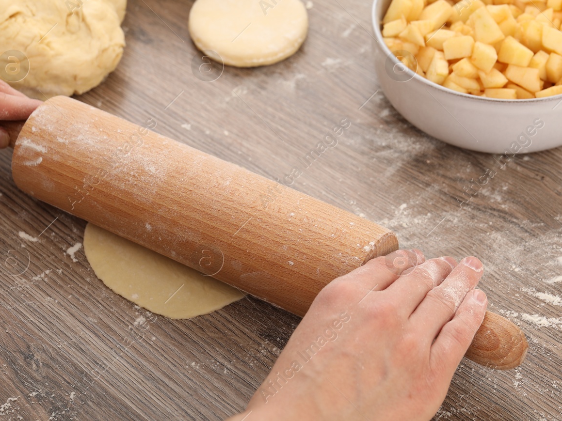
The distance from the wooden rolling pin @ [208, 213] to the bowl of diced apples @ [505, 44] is 229 mm.
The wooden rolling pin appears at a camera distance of 562 mm.
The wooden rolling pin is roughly 66 mm across.
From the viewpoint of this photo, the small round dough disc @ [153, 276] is 592 mm away.
